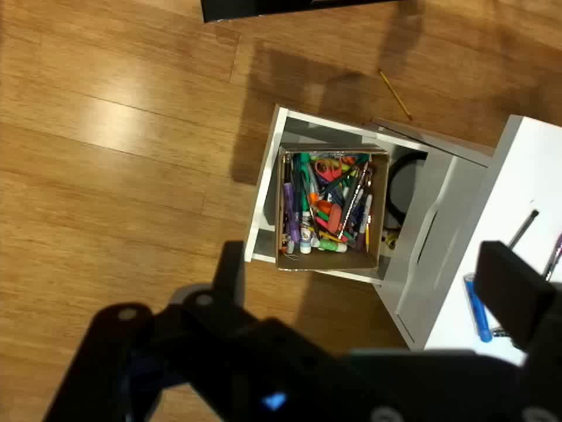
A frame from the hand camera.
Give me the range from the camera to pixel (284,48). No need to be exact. 124 cm
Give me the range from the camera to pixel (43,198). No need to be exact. 134 cm
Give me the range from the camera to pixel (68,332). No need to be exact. 148 cm
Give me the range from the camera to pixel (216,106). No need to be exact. 128 cm
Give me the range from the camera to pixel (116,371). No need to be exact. 9 cm
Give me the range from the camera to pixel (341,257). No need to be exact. 89 cm
